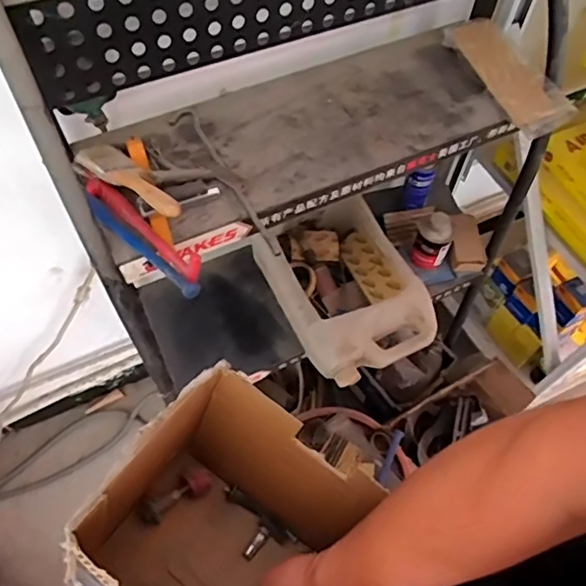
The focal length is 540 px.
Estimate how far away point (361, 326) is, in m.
0.89
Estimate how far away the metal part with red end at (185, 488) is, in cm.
58.3
